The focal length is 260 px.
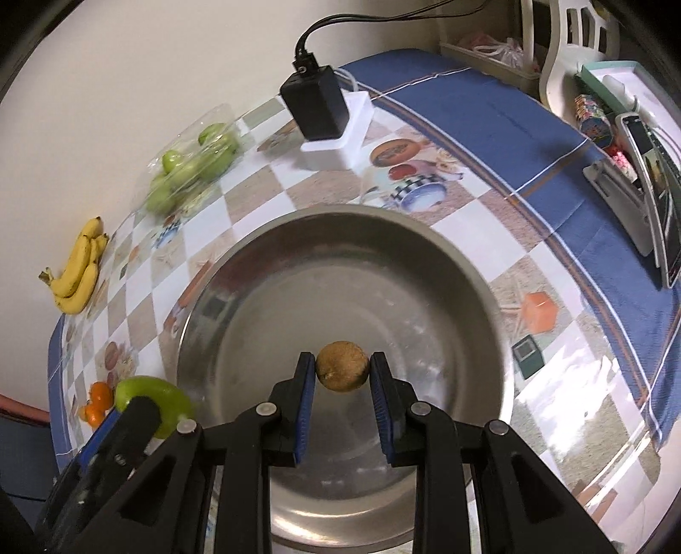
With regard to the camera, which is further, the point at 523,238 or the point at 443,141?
the point at 443,141

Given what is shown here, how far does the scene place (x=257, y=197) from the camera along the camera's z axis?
0.256 meters

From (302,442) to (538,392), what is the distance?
0.150 meters

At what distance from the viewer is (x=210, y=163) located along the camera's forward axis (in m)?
0.266

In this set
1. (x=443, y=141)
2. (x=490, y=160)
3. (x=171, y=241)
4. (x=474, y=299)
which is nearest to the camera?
(x=474, y=299)

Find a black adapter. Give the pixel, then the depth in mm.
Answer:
[317,104], 175 mm

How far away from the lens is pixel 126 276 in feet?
0.973

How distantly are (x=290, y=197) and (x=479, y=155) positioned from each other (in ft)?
0.626

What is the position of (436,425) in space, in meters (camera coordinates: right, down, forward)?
(0.030, 0.041, 0.069)

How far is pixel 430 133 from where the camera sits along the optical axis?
8.79 inches

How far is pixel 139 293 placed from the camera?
26.8 cm

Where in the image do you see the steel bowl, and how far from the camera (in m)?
(460, 272), 0.139 m

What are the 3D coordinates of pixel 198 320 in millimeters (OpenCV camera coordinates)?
(-115, 22, 190)

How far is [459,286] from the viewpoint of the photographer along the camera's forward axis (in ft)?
0.465

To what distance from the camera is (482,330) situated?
0.130 m

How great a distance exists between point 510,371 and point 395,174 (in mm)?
185

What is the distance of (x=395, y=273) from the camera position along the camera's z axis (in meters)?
0.178

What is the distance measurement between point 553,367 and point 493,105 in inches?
11.80

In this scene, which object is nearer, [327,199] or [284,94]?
[284,94]
